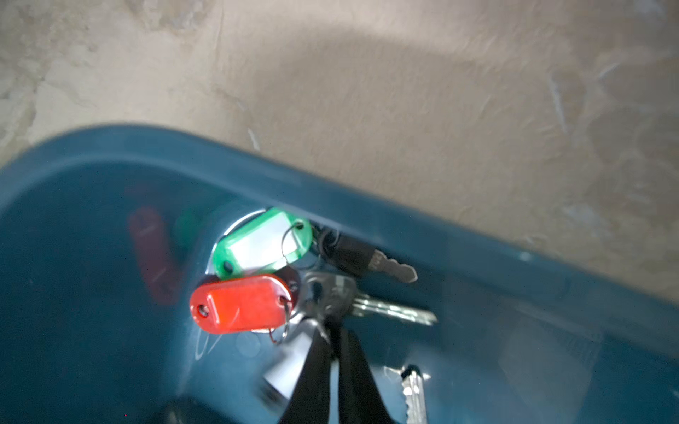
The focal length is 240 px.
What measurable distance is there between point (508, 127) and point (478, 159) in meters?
0.01

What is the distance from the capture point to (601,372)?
0.09 metres

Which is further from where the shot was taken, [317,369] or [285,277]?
[285,277]

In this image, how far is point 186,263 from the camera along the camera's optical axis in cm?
10.2

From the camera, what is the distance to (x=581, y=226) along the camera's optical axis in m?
0.09

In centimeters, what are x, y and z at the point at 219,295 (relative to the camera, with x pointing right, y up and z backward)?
(-5.0, -3.5, -10.3)

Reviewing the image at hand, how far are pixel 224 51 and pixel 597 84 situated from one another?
0.14m

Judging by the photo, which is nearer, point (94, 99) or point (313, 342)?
point (313, 342)

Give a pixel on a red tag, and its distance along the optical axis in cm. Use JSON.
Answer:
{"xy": [241, 304], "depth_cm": 10.2}

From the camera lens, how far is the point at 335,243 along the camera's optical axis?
0.10m

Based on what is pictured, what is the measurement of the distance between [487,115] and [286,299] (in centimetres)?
10.2

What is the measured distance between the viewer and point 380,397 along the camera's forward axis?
0.06m

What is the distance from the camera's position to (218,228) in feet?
0.34

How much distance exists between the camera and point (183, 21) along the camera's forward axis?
104mm

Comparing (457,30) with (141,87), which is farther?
(141,87)

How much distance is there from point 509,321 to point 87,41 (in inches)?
8.63

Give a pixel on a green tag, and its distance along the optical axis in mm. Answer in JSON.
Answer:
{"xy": [263, 241], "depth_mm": 99}

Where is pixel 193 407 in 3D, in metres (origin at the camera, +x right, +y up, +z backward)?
(-0.070, -0.091, -0.117)

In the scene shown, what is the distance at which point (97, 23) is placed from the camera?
111 mm
